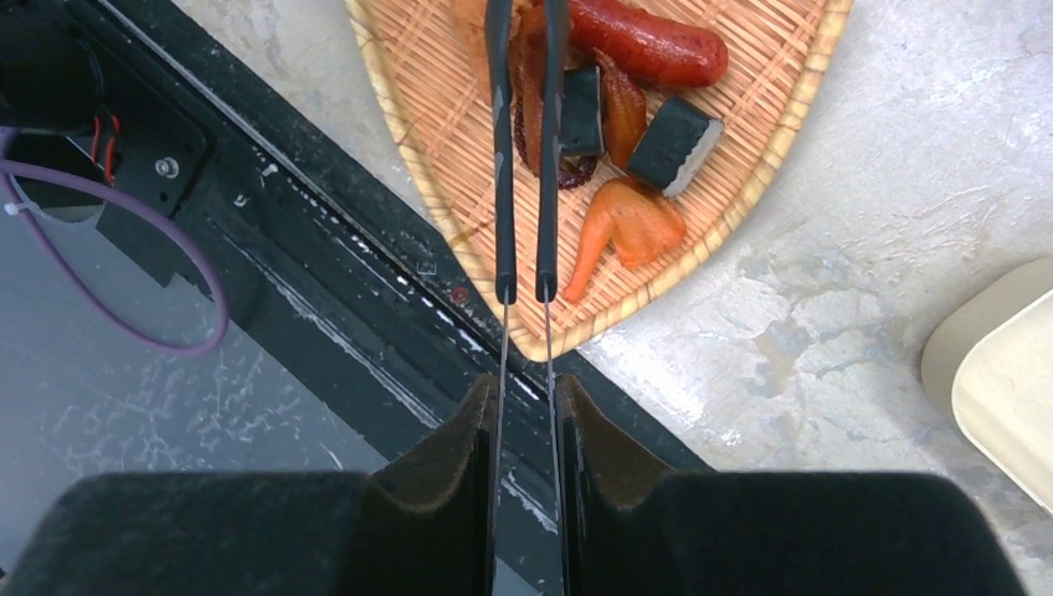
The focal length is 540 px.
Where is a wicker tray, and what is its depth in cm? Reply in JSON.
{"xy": [780, 34], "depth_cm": 23.9}
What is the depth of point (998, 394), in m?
0.278
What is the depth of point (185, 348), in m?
0.381
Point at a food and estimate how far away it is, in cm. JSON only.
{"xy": [630, 217], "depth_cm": 26.7}
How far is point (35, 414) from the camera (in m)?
0.437
